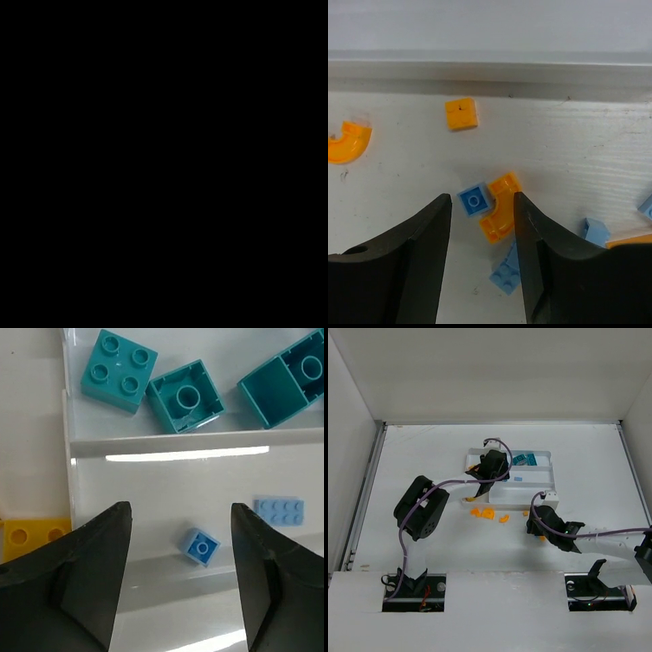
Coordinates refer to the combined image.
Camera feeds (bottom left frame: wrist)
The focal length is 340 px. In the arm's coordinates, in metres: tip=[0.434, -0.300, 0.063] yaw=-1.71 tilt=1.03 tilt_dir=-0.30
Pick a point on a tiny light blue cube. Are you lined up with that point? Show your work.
Tiny light blue cube: at (201, 547)
Spot straight below the gripper: (167, 511)
Error right in the picture ≈ 0.018 m
Error up in the picture ≈ -0.021 m
Picture right, in the arm's axes = (cos(yaw), sin(yaw)) = (cos(-1.71), sin(-1.71)) = (-0.139, -0.990)
Picture up, in the arm's axes = (-sin(yaw), cos(yaw)) = (0.990, -0.139)
Move = error right × picture right + error up × picture up = 0.018 × (-0.139, -0.990) + (-0.021) × (0.990, -0.139) = (-0.023, -0.015) m
New position = tip + move = (0.434, -0.300) + (-0.023, -0.015) = (0.411, -0.315) m
Length of the move = √((-0.023)² + (-0.015)²) = 0.027 m
Lined up (within 0.02 m)? 0.027 ≥ 0.02, so no
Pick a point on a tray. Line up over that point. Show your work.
Tray: at (267, 429)
Spot straight below the gripper: (167, 511)
Error right in the picture ≈ 0.051 m
Error up in the picture ≈ 0.045 m
Picture right, in the arm's axes = (cos(yaw), sin(yaw)) = (cos(-1.71), sin(-1.71)) = (-0.139, -0.990)
Picture up, in the arm's axes = (-sin(yaw), cos(yaw)) = (0.990, -0.139)
Move = error right × picture right + error up × picture up = 0.051 × (-0.139, -0.990) + 0.045 × (0.990, -0.139) = (0.037, -0.057) m
New position = tip + move = (0.434, -0.300) + (0.037, -0.057) = (0.471, -0.357) m
Length of the move = √(0.037² + (-0.057)²) = 0.068 m
Already lined up (within 0.02 m)? 0.068 ≥ 0.02, so no
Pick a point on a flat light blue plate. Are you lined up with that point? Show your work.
Flat light blue plate: at (279, 511)
Spot straight below the gripper: (167, 511)
Error right in the picture ≈ 0.070 m
Error up in the picture ≈ -0.001 m
Picture right, in the arm's axes = (cos(yaw), sin(yaw)) = (cos(-1.71), sin(-1.71)) = (-0.139, -0.990)
Picture up, in the arm's axes = (-sin(yaw), cos(yaw)) = (0.990, -0.139)
Move = error right × picture right + error up × picture up = 0.070 × (-0.139, -0.990) + (-0.001) × (0.990, -0.139) = (-0.011, -0.069) m
New position = tip + move = (0.434, -0.300) + (-0.011, -0.069) = (0.423, -0.369) m
Length of the move = √((-0.011)² + (-0.069)²) = 0.070 m
Lined up (within 0.02 m)? 0.070 ≥ 0.02, so no
